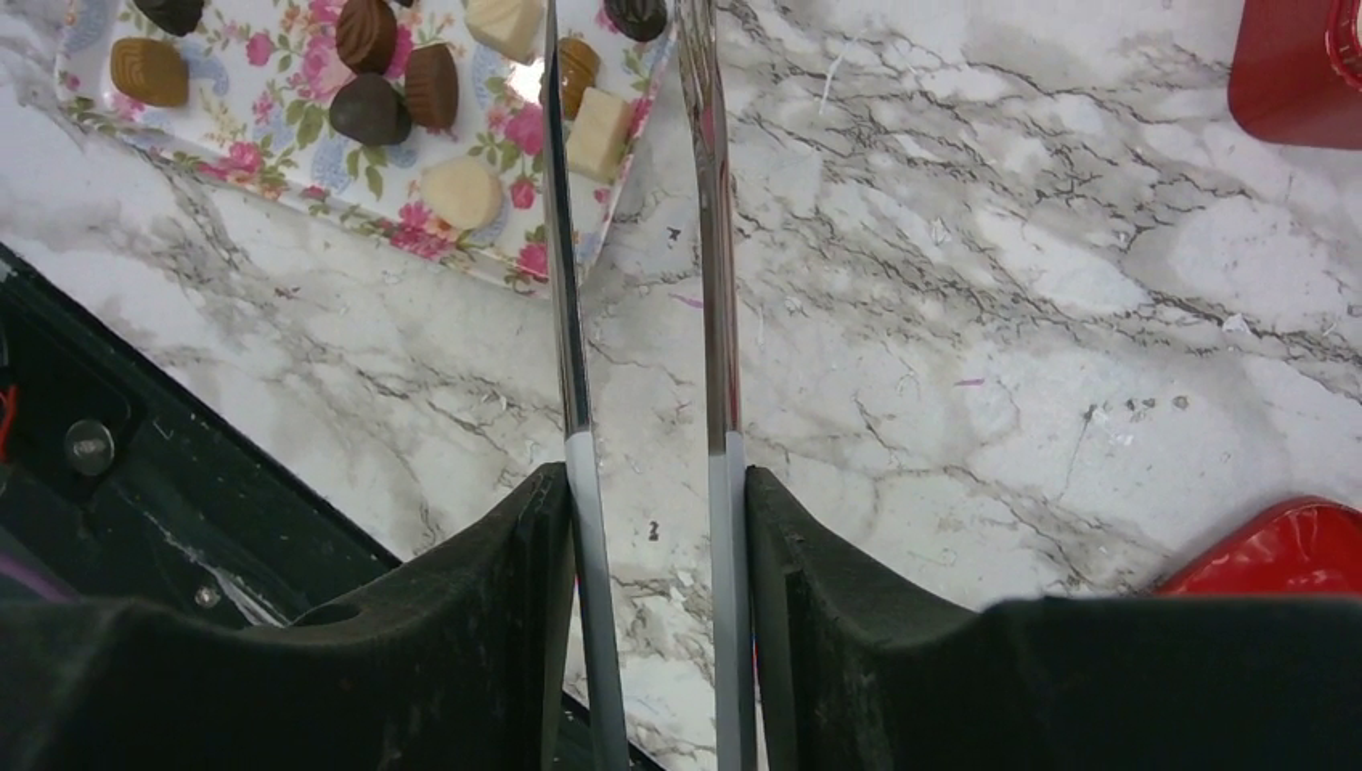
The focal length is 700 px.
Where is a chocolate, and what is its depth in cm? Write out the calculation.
Location: (371, 119)
Edge pixels: (343, 87), (397, 142)
Span in the image = √((397 - 343)² + (142 - 87)²) = 77 px
Actual span ≈ 3.3 cm
Depth = focal length × actual span / span in the image = 700 × 3.3 / 77 = 30.0 cm
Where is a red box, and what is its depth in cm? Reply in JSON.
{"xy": [1298, 55], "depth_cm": 23.5}
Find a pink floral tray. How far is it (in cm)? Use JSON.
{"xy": [252, 137], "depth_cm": 34.2}
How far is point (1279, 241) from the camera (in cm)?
27.6
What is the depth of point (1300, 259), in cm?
27.5
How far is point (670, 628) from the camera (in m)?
0.329
